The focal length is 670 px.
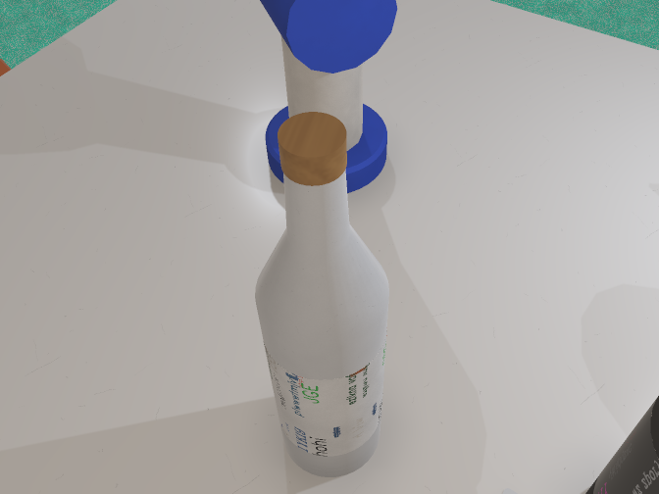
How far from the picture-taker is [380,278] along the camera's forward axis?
36.7 centimetres

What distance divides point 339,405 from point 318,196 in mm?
162

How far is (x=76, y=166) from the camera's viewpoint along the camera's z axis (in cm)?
72.3

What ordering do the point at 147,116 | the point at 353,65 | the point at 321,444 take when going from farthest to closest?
the point at 147,116 → the point at 353,65 → the point at 321,444

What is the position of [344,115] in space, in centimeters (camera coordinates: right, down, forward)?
(1.5, -12.6, 63.9)

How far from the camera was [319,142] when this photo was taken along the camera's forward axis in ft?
0.944

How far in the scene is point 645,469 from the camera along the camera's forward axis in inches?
14.02

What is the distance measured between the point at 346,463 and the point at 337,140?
281 mm

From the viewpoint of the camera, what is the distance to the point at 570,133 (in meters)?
0.736

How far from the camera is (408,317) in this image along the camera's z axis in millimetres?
587

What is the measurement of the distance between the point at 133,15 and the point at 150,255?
42.3 cm

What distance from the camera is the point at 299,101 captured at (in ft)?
2.069

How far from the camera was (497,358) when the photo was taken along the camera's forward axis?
0.558 meters

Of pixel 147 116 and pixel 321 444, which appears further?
pixel 147 116

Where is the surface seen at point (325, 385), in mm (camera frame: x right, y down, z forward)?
(-2, 81, 389)

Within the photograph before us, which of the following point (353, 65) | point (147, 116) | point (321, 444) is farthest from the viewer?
point (147, 116)

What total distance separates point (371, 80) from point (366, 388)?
0.489m

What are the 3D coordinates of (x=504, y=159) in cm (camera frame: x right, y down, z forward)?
(18.9, -9.5, 71.3)

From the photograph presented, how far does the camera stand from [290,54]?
23.51 inches

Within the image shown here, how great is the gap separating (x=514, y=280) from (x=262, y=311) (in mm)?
318

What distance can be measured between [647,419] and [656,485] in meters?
0.034

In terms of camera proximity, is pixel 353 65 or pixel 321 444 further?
pixel 353 65
